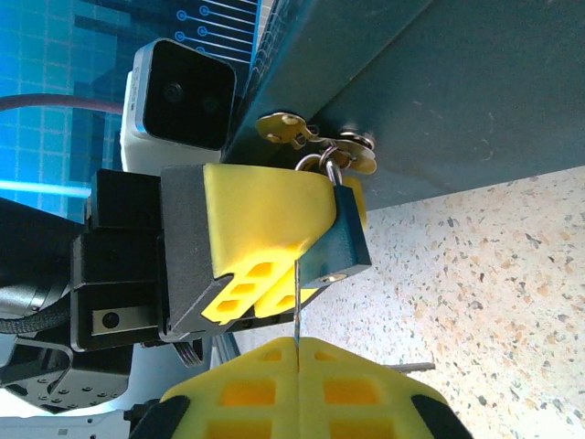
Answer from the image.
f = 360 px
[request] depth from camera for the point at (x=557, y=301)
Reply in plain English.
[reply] The depth of the point at (x=557, y=301) is 0.117 m.
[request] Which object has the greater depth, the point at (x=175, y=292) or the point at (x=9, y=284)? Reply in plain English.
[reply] Seen from the camera, of the point at (x=175, y=292) and the point at (x=9, y=284) the further one is the point at (x=9, y=284).
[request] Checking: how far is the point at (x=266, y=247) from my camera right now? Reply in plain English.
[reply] In camera coordinates, the point at (x=266, y=247) has a depth of 0.094 m.
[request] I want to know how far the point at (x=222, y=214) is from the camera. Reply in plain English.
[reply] Relative to the camera, the point at (x=222, y=214) sits at a depth of 0.095 m.
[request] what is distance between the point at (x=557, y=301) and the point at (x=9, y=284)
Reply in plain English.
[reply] The estimated distance from the point at (x=9, y=284) to the point at (x=557, y=301) is 0.225 m.
